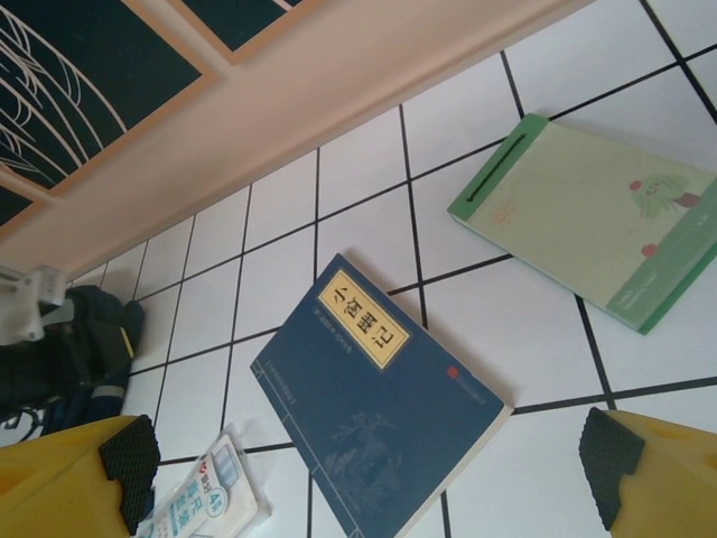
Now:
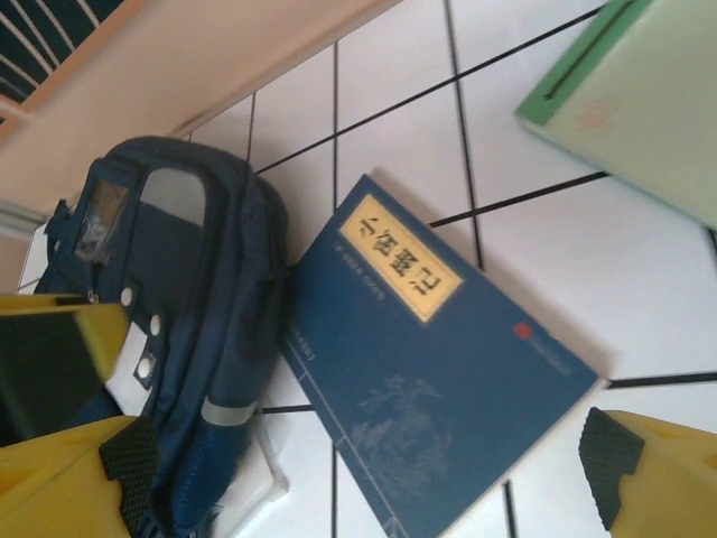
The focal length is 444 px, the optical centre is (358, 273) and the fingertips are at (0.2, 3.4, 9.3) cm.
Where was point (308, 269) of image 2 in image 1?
[291, 329]
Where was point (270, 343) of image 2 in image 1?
[260, 392]
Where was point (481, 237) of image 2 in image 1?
[425, 302]
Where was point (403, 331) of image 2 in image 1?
[366, 376]
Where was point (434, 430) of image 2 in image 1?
[388, 454]
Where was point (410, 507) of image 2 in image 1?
[370, 518]
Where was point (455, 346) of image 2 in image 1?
[404, 387]
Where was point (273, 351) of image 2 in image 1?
[262, 398]
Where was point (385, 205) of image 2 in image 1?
[354, 278]
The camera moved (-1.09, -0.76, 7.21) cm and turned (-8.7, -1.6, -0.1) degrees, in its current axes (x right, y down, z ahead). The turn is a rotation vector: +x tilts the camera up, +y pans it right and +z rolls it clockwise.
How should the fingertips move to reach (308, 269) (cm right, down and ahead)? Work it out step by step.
Match in image 1: (291, 329)
Lens distortion: small
Corrected for the turn = (291, 329) rotated by (8.7, 1.6, 0.1) degrees = (304, 261)
Disparity in y = 261 - 269 = -8 px, too small to triangulate
Depth by eye: about 30.0 cm
Right of the camera = (x - centre x) * depth / focal length = (308 - 358) * 30.0 / 444 = -3.4 cm
Down from the camera = (y - centre y) * depth / focal length = (269 - 273) * 30.0 / 444 = -0.3 cm
From the fingertips = (right, down, depth) - fingertips = (-3.4, -0.3, 30.0) - (0.2, 3.4, 9.3) = (-3.6, -3.7, 20.7) cm
Between the fingers? no
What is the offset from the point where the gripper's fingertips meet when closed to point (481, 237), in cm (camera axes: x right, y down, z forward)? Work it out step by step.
Match in image 1: (425, 302)
Lens distortion: small
Corrected for the turn = (425, 302) rotated by (8.7, 1.6, 0.1) degrees = (438, 235)
Disparity in x = 438 - 481 = -43 px
Pixels from centre = 438 - 358 = 80 px
Depth = (focal length * move right - pixels from centre * move ahead) / disparity = (444 * (-1.09) - 80 * 7.21) / (-43) = (-483.96 - 576.8) / (-43) = -1060.76 / (-43) = 24.7 cm
Right of the camera = (x - centre x) * depth / focal length = (481 - 358) * 24.7 / 444 = 6.8 cm
Down from the camera = (y - centre y) * depth / focal length = (237 - 273) * 24.7 / 444 = -2.0 cm
From the fingertips = (right, down, depth) - fingertips = (6.8, -2.0, 24.7) - (0.2, 3.4, 9.3) = (6.6, -5.4, 15.4) cm
Between the fingers? no
